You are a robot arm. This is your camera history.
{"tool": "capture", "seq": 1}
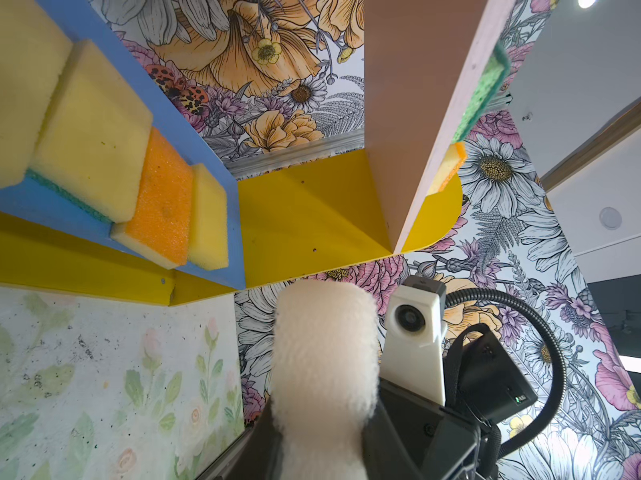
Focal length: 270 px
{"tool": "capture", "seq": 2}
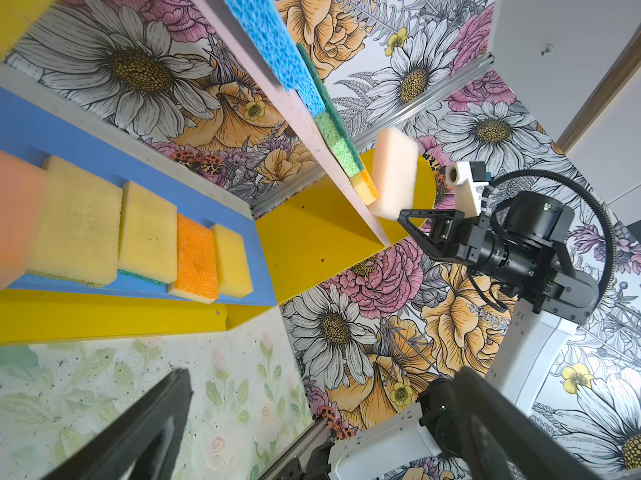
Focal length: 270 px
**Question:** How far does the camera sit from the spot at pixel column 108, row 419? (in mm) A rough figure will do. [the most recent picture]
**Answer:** 364 mm.

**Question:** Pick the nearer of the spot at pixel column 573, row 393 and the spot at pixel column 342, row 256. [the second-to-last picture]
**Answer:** The spot at pixel column 342, row 256.

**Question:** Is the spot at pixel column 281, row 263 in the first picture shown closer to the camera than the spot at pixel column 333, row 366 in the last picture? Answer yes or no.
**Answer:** Yes.

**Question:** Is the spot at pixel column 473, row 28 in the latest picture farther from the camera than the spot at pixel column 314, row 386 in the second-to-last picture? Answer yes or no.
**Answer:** Yes.

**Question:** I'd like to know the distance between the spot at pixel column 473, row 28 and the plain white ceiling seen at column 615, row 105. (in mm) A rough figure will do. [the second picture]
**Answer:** 1715 mm.

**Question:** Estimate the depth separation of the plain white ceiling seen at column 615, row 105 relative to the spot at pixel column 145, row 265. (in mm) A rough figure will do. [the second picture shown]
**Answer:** 1353 mm.

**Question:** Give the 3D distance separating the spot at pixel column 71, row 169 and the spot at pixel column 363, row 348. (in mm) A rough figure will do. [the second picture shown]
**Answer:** 788 mm.

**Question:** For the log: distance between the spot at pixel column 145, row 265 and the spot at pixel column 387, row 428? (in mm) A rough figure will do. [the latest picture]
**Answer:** 435 mm.

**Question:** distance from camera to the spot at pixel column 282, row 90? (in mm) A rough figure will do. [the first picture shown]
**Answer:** 688 mm.

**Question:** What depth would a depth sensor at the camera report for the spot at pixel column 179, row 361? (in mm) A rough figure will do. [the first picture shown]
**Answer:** 484 mm.

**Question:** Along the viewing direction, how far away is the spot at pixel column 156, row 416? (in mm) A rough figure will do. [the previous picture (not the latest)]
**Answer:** 414 mm.

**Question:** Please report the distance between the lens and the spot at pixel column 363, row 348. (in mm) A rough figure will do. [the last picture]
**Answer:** 848 mm.

